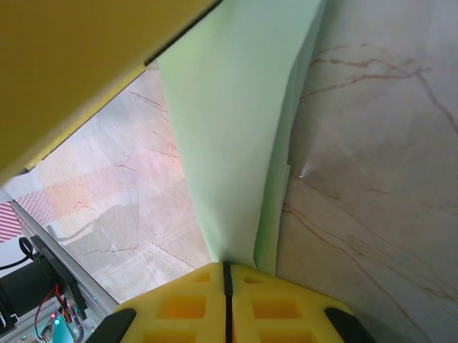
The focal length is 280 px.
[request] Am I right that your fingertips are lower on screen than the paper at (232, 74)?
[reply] Yep.
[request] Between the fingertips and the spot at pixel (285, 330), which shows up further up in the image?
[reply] The fingertips.
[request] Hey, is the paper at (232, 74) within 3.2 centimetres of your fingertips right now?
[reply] Nope.
